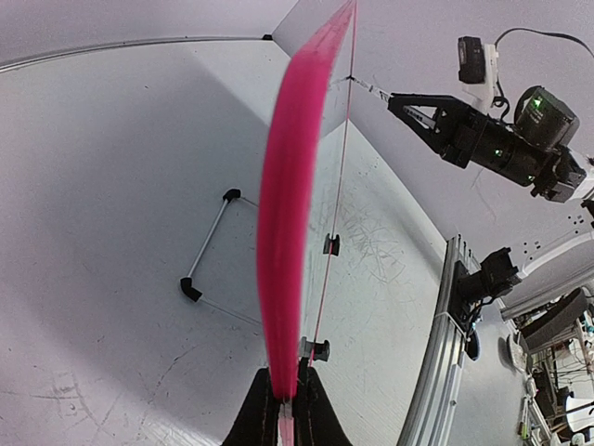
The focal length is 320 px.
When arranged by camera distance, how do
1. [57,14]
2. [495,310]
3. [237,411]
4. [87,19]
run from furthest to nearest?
1. [495,310]
2. [87,19]
3. [57,14]
4. [237,411]

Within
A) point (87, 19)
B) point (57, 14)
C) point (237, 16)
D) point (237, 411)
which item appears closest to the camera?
point (237, 411)

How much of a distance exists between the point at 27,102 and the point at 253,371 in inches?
15.68

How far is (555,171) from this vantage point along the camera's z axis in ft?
0.94

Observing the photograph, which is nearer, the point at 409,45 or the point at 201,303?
the point at 201,303

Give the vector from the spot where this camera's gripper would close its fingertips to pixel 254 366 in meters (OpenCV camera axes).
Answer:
(-0.035, 0.098, 0.200)

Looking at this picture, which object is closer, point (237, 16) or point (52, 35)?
point (52, 35)

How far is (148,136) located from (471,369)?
721 mm

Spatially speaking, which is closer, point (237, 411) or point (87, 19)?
point (237, 411)

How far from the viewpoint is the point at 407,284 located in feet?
1.77

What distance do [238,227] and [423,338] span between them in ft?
1.22

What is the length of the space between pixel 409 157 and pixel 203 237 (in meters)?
0.60

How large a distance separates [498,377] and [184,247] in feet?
2.59

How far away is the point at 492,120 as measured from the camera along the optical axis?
0.968ft

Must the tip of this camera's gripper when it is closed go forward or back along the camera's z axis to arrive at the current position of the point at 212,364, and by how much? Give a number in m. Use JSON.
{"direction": "forward", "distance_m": 0.176}

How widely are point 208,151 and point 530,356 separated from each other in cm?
111.7

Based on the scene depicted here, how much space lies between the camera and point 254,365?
0.966 ft

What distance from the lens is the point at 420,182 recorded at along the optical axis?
29.89 inches

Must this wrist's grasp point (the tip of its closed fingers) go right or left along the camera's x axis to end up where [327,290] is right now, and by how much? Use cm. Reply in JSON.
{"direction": "right", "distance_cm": 5.1}

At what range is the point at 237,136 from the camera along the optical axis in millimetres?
461

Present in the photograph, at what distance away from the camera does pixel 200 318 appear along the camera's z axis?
288 millimetres

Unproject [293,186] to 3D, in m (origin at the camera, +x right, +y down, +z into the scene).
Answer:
(0.001, -0.005, 0.049)

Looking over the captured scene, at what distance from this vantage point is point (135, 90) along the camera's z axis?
1.250 feet

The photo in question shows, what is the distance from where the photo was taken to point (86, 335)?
0.700ft

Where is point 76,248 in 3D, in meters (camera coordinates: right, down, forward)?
(-0.194, 0.028, 0.243)

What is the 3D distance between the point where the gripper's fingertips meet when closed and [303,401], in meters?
0.02

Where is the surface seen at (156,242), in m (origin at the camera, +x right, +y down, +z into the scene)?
(-0.134, 0.025, 0.300)
